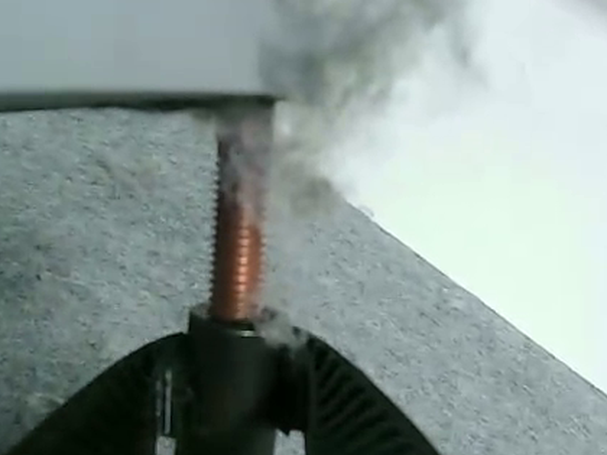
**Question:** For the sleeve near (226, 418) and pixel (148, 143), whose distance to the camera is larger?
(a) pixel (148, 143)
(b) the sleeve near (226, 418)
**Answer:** (a) pixel (148, 143)

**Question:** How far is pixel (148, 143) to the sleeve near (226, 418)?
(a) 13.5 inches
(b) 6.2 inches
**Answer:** (a) 13.5 inches

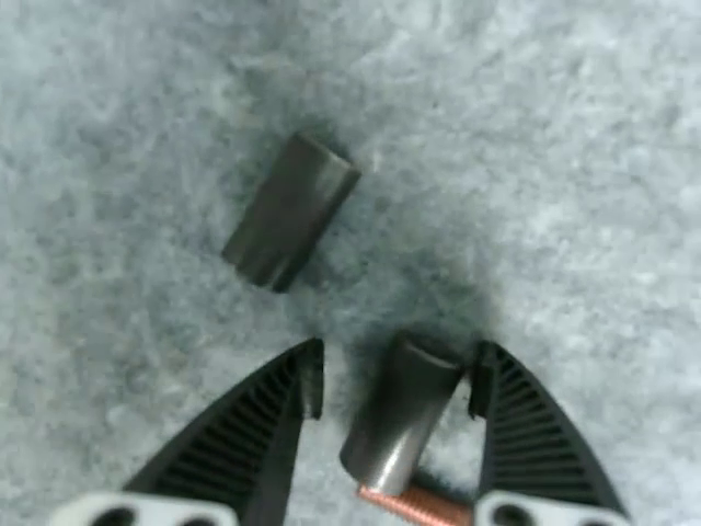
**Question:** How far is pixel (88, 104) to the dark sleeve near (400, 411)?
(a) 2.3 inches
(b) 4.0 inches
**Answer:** (b) 4.0 inches

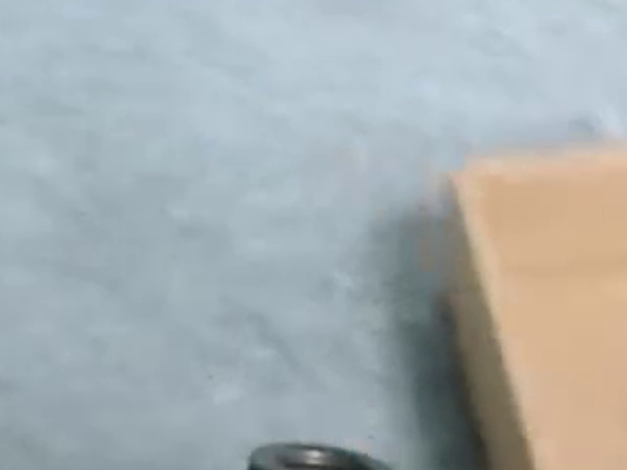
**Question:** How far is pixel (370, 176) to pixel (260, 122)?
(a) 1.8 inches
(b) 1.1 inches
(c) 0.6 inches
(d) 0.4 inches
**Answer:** (a) 1.8 inches

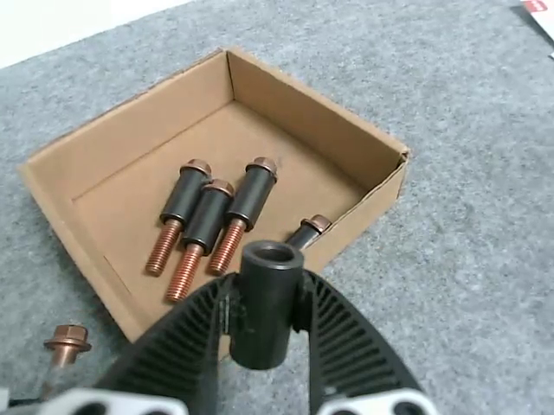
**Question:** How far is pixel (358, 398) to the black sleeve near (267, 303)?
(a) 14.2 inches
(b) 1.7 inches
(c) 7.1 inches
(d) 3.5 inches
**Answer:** (b) 1.7 inches

